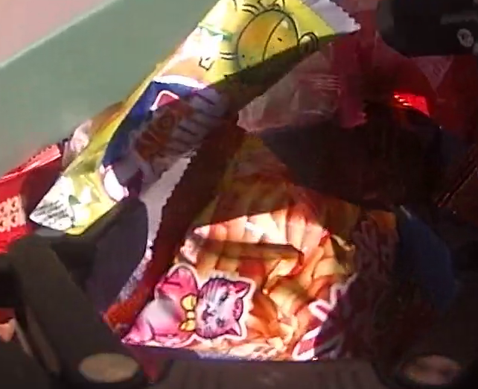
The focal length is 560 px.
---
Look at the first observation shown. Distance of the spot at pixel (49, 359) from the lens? roughly 7.1 centimetres
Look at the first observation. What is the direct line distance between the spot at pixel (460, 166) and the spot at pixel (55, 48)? roughly 13.9 centimetres
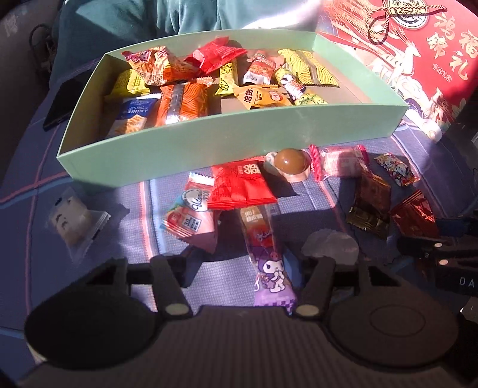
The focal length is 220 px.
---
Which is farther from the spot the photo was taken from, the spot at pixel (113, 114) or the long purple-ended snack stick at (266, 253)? the spot at pixel (113, 114)
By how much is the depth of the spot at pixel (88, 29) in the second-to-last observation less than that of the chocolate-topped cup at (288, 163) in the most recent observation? 3.1 centimetres
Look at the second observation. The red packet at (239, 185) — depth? roughly 16.4 centimetres
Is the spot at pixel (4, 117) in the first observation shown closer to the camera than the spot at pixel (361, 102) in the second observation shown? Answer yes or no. yes
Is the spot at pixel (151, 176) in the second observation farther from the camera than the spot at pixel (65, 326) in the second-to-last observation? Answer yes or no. yes
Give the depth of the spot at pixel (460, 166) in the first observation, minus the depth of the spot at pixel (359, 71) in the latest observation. -9.3 centimetres
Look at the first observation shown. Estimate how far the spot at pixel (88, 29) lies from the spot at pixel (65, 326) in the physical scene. roughly 11.9 centimetres
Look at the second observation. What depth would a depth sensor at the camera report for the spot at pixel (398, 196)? roughly 20.0 centimetres
